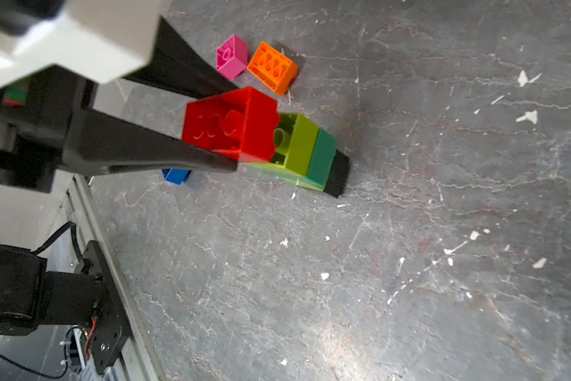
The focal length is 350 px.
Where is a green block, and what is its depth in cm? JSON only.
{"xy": [306, 153], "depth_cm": 22.0}
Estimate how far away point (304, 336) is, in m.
0.267
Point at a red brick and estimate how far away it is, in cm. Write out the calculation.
Pixel: (232, 123)
Edge pixels: (185, 115), (275, 128)
Size in pixels = sqrt((275 - 185)^2 + (128 - 115)^2) = 91 px
Real size ≈ 5.2 cm
Distance = focal length * real size / size in pixels = 350 * 5.2 / 91 = 20.0 cm
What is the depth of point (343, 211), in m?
0.271
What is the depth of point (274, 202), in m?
0.320
